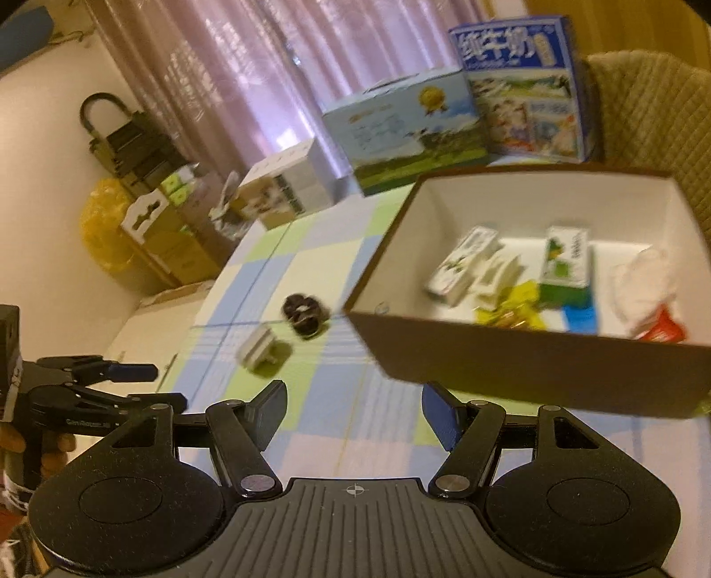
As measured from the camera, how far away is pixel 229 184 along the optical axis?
128.6cm

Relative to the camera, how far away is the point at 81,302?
131.7cm

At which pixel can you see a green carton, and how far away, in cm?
[567,262], 31.5 cm

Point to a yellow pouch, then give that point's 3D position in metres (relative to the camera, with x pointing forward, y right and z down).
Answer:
[516,307], at (0.336, 0.178, -0.001)

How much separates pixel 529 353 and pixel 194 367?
0.532 m

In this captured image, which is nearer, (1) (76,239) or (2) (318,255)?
(2) (318,255)

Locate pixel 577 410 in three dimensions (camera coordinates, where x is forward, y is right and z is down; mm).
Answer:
(250, 210, 96)

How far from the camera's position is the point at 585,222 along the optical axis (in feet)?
1.133

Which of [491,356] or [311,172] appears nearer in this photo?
[491,356]

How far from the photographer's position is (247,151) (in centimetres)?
167.7

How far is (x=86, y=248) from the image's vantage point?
51.99 inches

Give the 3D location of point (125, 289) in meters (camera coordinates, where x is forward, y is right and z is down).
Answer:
(1.551, -1.284, -0.105)

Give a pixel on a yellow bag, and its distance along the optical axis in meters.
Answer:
(107, 227), 1.271 meters

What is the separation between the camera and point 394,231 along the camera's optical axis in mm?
366

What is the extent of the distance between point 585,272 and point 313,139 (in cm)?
63.0

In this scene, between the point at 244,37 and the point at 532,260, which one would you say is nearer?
the point at 532,260

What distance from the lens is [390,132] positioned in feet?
1.848

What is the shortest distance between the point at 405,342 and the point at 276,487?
24.0 centimetres

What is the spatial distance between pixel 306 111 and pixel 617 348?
5.470 ft

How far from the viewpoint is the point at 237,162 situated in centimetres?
173.8

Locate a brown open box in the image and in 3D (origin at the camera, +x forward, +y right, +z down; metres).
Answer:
(525, 360), at (0.231, 0.132, 0.040)

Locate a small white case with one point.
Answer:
(262,349)
